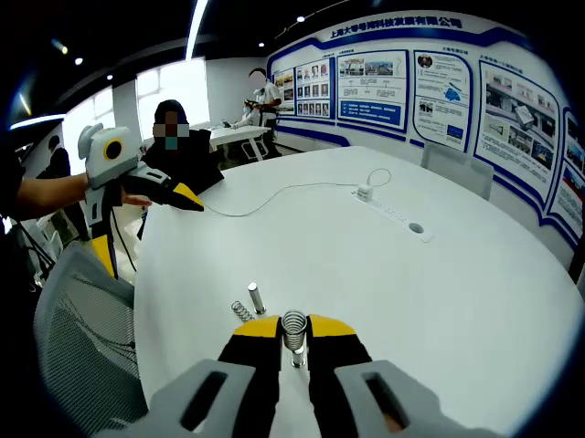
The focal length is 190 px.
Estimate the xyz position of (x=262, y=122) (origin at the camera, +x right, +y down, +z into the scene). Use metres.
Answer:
(-0.460, -1.430, 2.378)

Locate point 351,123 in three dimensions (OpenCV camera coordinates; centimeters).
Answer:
(80.2, -147.5, 242.5)

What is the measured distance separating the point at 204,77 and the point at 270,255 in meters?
4.809

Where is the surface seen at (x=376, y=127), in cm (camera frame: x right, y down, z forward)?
(103.4, -126.9, 209.9)

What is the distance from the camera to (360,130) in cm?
233.9

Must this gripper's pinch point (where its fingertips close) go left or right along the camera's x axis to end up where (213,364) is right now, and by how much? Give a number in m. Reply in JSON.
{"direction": "left", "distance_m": 0.033}

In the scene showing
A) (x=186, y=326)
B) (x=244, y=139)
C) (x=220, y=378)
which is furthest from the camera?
(x=244, y=139)

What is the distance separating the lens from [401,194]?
0.539m

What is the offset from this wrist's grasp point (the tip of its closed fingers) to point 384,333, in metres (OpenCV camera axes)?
(0.113, 0.082, 0.082)

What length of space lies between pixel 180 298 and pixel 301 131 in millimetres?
3866

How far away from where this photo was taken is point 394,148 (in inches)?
78.90

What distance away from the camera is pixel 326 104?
2643 millimetres

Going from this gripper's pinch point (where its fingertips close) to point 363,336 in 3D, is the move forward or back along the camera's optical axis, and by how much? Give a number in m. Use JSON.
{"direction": "forward", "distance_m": 0.084}

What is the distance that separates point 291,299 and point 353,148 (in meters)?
1.044

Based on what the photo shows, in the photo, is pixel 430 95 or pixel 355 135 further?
pixel 355 135

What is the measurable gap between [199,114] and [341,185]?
14.497 ft

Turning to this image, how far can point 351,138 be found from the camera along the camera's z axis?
2548 mm

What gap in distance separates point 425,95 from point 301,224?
212.2 cm

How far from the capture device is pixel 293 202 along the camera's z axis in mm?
505

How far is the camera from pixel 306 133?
3.432m

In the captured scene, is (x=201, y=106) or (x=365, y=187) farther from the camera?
(x=201, y=106)

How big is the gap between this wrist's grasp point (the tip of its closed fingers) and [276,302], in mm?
148

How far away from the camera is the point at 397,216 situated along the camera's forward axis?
1.427ft

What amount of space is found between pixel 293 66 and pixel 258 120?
1.734 m

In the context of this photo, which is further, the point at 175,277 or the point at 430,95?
the point at 430,95

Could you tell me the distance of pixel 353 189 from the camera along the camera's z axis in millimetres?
567

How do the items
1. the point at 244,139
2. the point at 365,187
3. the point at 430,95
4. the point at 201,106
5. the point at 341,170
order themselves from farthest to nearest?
1. the point at 201,106
2. the point at 244,139
3. the point at 430,95
4. the point at 341,170
5. the point at 365,187
